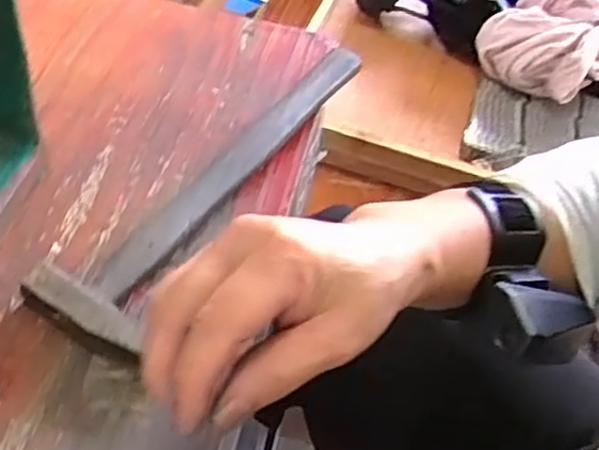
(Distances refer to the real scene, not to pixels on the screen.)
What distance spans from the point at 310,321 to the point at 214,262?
4.3 cm

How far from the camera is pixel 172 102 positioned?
1.586ft

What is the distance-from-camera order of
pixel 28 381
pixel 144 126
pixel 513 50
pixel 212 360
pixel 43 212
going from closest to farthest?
pixel 212 360 < pixel 28 381 < pixel 43 212 < pixel 144 126 < pixel 513 50

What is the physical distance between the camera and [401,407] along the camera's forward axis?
2.034ft

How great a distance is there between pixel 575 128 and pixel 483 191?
1.565 feet

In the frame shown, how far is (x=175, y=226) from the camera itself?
39.8 cm

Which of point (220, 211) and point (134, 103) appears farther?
point (134, 103)

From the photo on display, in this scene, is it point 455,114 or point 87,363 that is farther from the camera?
point 455,114

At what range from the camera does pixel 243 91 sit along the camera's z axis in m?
0.500

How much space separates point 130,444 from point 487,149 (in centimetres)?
51.3

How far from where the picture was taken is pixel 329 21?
3.136 ft

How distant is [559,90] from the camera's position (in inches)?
30.16

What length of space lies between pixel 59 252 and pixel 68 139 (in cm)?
8.8

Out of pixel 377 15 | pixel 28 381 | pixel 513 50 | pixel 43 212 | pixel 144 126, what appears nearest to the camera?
pixel 28 381

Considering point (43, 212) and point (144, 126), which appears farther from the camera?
point (144, 126)

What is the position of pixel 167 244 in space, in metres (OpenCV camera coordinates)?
(-0.071, 0.011, 0.390)

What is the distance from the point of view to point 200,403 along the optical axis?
260 millimetres

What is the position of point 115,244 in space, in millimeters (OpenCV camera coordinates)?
(-101, 11, 399)

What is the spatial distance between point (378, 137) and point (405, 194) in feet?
0.228

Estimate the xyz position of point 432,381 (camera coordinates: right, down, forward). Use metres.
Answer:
(0.109, 0.129, 0.620)

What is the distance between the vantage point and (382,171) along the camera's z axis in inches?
29.44

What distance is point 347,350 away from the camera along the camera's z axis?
0.945 ft
